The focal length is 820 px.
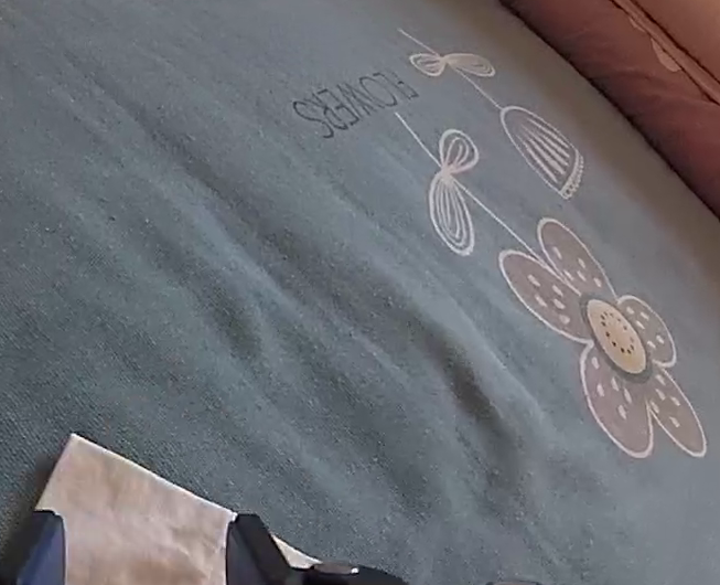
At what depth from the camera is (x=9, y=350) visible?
0.773ft

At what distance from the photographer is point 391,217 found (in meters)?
0.416

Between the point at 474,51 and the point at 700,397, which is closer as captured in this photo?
the point at 700,397

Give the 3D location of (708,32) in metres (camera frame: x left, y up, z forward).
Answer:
(-0.403, 0.284, 0.830)

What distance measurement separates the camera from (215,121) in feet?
1.266

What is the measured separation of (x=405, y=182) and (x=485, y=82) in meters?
0.241

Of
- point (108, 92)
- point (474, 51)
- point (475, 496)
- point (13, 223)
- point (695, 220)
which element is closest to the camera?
point (13, 223)

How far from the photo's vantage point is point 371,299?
35.8 cm

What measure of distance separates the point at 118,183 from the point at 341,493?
5.87 inches

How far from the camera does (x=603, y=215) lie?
1.996 ft

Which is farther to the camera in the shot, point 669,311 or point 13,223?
point 669,311

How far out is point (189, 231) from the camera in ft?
1.050

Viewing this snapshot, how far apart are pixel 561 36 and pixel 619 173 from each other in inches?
9.65

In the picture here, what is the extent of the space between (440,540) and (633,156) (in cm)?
58.5

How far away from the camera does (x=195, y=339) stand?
0.285 meters

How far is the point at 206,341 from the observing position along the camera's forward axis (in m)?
0.288

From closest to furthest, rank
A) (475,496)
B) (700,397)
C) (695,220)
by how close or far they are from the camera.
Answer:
(475,496) → (700,397) → (695,220)

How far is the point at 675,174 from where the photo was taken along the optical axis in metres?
0.841

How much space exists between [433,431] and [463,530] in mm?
44

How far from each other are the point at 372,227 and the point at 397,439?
0.401 ft

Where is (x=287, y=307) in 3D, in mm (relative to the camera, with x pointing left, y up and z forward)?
(29, -6, 324)

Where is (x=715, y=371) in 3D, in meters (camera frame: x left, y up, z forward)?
(-0.262, -0.052, 0.557)
